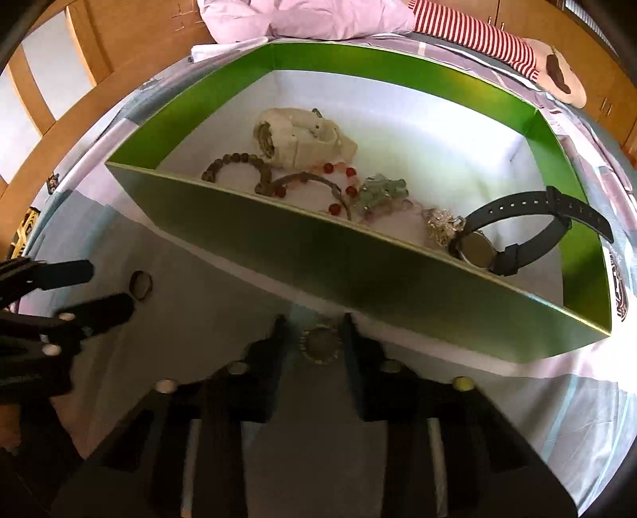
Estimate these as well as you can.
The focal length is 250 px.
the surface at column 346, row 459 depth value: 9 cm
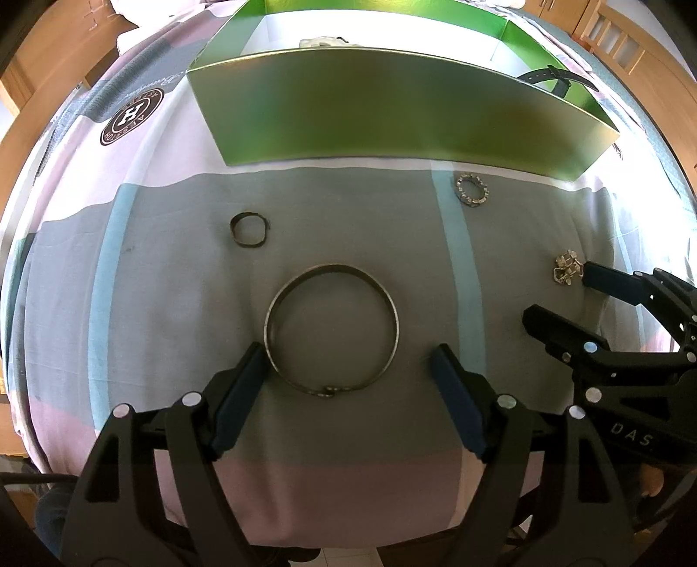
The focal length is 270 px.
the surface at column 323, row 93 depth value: 10 cm
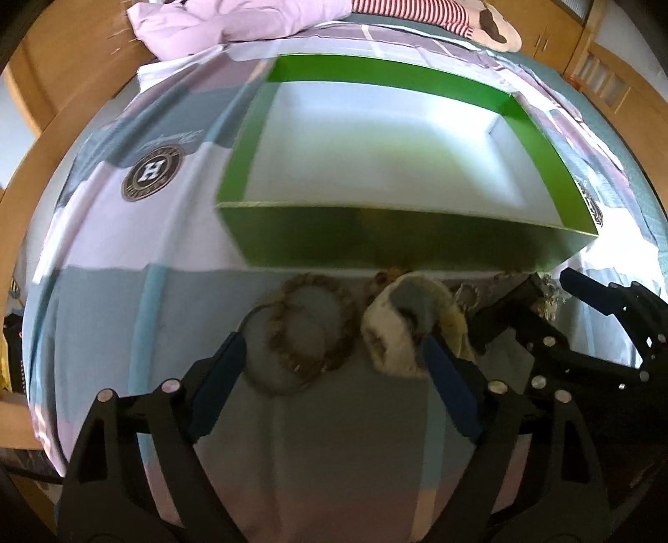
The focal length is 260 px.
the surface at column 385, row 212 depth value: 11 cm
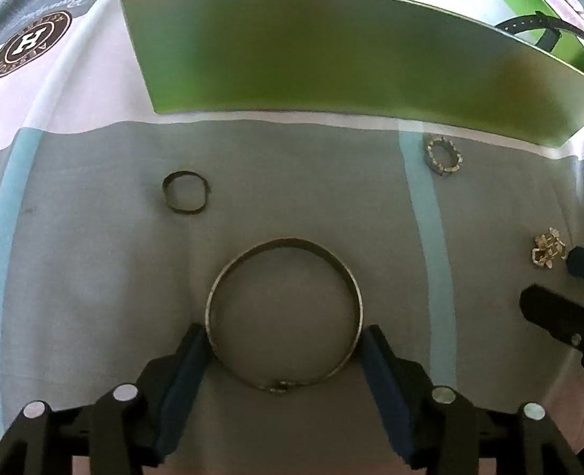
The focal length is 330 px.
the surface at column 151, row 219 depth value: 13 cm
